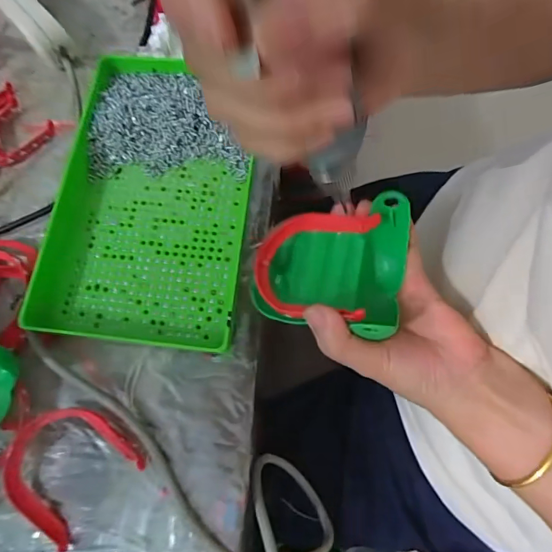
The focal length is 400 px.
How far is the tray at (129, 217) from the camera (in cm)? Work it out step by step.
Endpoints: (159, 58), (123, 341)
Actual size ≈ 23.4 cm
Size in pixels = sqrt((159 - 123)^2 + (341 - 58)^2) = 285 px
Distance = focal length * actual size / size in pixels = 400 * 23.4 / 285 = 32.8 cm
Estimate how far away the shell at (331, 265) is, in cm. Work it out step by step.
Endpoints: (254, 265), (406, 265)
Actual size ≈ 9.9 cm
Size in pixels = 406 - 254 = 152 px
Distance = focal length * actual size / size in pixels = 400 * 9.9 / 152 = 26.1 cm
